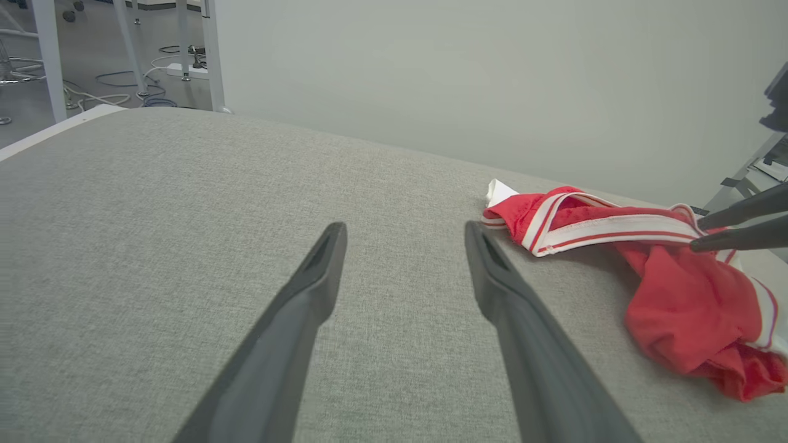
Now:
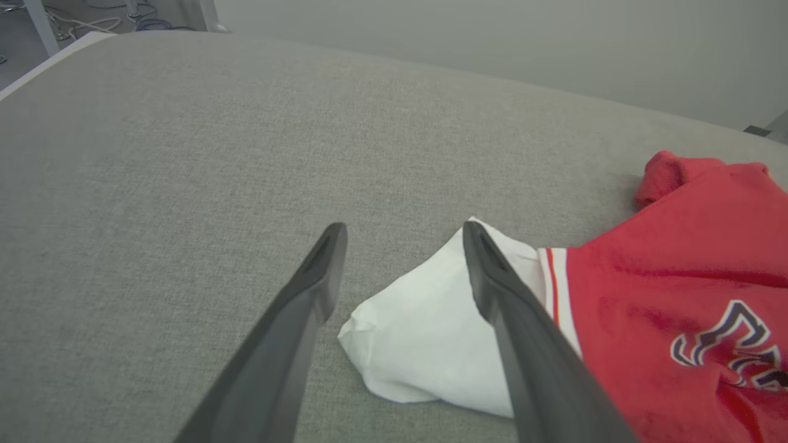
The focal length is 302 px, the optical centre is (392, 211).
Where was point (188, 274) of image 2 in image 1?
[178, 305]
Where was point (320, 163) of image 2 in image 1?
[306, 218]
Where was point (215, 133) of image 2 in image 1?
[216, 190]
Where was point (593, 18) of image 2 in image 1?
[541, 118]
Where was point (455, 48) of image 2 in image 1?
[429, 138]
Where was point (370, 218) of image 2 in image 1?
[347, 265]
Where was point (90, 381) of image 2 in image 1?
[70, 397]
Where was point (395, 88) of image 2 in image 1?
[375, 164]
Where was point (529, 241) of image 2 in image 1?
hidden
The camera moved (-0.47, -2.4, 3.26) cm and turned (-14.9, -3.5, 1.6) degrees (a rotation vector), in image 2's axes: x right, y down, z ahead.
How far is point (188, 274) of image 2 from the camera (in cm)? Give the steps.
Match in image 1: (178, 305)
Lens distortion: small
With the camera's turn undone = (178, 305) rotated by (14.9, 3.5, -1.6) degrees = (215, 227)
Parallax in y = 227 − 274 = -47 px
Pixels from centre = 227 − 211 = 16 px
Depth = (focal length × move down − pixels from centre × move ahead) ÷ parallax = (302 × (-2.4) − 16 × 3.26) ÷ (-47) = (-724.8 − 52.16) ÷ (-47) = -776.96 ÷ (-47) = 16.5 cm
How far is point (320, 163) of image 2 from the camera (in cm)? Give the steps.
Match in image 1: (306, 218)
Lens distortion: small
With the camera's turn undone = (306, 218) rotated by (14.9, 3.5, -1.6) degrees = (323, 141)
Parallax in y = 141 − 163 = -22 px
Pixels from centre = 141 − 211 = -70 px
Depth = (focal length × move down − pixels from centre × move ahead) ÷ parallax = (302 × (-2.4) − (-70) × 3.26) ÷ (-22) = (-724.8 − (-228.2)) ÷ (-22) = -496.6 ÷ (-22) = 22.6 cm
